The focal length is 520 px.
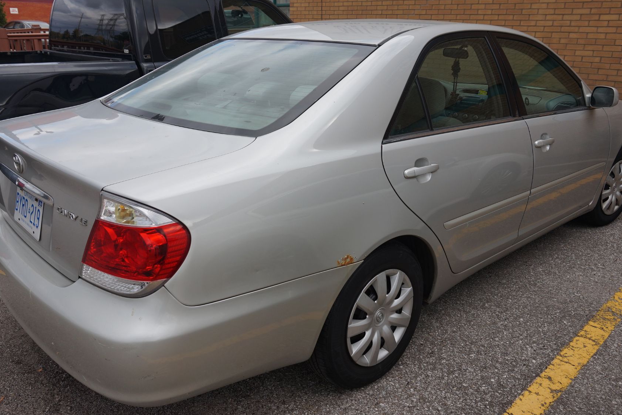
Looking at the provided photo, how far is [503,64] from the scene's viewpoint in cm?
298

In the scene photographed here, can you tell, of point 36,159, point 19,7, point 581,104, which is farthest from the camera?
point 19,7

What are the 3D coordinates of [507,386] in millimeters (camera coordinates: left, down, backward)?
(-917, 833, -2434)

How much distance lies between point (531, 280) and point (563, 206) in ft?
1.83

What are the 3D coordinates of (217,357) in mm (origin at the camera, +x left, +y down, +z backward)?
(318, 508, -1775)

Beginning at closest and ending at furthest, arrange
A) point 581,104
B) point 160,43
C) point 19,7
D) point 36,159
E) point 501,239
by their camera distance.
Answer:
1. point 36,159
2. point 501,239
3. point 581,104
4. point 160,43
5. point 19,7

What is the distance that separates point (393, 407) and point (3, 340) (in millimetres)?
1999

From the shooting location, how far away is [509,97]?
2959 mm

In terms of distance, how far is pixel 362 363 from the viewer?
2.30 metres

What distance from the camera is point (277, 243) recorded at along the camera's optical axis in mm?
1813

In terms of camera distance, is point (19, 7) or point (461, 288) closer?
point (461, 288)

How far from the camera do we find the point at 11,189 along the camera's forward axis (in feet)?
7.31

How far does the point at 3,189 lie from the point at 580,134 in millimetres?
3392

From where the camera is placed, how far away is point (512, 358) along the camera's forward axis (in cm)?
264

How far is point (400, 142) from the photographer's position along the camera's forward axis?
2.26 meters

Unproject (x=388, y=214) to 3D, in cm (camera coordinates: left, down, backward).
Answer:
(-32, 3, -216)

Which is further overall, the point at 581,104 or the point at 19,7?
the point at 19,7

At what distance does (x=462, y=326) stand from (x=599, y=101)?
6.20ft

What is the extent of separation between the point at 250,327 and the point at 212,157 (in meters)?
0.61

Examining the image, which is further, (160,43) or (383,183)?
(160,43)

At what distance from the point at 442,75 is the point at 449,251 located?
2.91 feet

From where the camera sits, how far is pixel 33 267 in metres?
2.00

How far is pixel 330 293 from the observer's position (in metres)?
2.03
